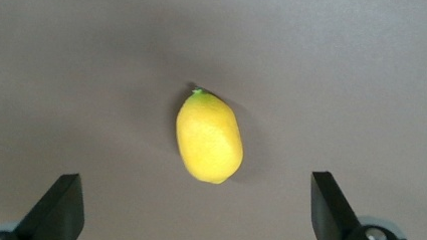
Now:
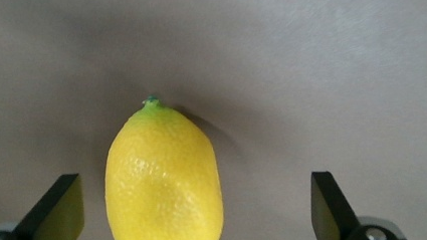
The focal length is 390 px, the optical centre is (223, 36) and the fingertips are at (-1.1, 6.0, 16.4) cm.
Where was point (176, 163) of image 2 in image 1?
[214, 122]
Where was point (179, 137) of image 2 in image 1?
[215, 108]
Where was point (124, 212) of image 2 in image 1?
[189, 148]
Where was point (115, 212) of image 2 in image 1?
[184, 148]
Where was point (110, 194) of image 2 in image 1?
[181, 139]
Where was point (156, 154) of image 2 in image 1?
[204, 118]
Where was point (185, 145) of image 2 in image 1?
[218, 112]
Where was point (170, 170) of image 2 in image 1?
[212, 126]
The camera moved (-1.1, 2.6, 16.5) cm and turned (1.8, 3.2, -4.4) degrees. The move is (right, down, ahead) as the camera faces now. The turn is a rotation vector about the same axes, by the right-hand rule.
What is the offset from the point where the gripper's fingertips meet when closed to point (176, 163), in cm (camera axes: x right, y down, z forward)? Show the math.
Same point in image 1: (214, 122)
Lens distortion: small
Corrected for the turn = (214, 122) rotated by (-1.8, -3.2, 4.4) degrees = (185, 133)
Disparity in y = 133 - 163 = -30 px
Pixels from centre = 133 - 36 = 97 px
Depth = (focal length × move down - pixels from centre × move ahead) / disparity = (390 × 2.6 - 97 × 16.5) / (-30) = (1014 - 1600.5) / (-30) = -586.5 / (-30) = 19.6 cm
Right of the camera = (x - centre x) × depth / focal length = (176 - 223) × 19.6 / 390 = -2.4 cm
Down from the camera = (y - centre y) × depth / focal length = (163 - 36) × 19.6 / 390 = 6.4 cm
From the fingertips = (right, down, depth) - fingertips = (-2.4, 6.4, 19.6) - (-1.1, 6.0, 16.4) = (-1.3, 0.4, 3.2) cm
Would closing now pinch that exact spot? no
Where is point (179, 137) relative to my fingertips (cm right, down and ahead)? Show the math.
Same point in image 1: (215, 108)
Lens distortion: small
Corrected for the turn = (215, 108) rotated by (-1.8, -3.2, 4.4) degrees = (187, 119)
Disparity in y = 119 - 137 = -18 px
Pixels from centre = 119 - 36 = 83 px
Depth = (focal length × move down - pixels from centre × move ahead) / disparity = (390 × 2.6 - 83 × 16.5) / (-18) = (1014 - 1369.5) / (-18) = -355.5 / (-18) = 19.8 cm
Right of the camera = (x - centre x) × depth / focal length = (179 - 223) × 19.8 / 390 = -2.2 cm
Down from the camera = (y - centre y) × depth / focal length = (137 - 36) × 19.8 / 390 = 5.1 cm
From the fingertips = (right, down, depth) - fingertips = (-2.2, 5.1, 19.8) - (-1.1, 6.0, 16.4) = (-1.1, -0.9, 3.4) cm
Would closing now pinch that exact spot? no
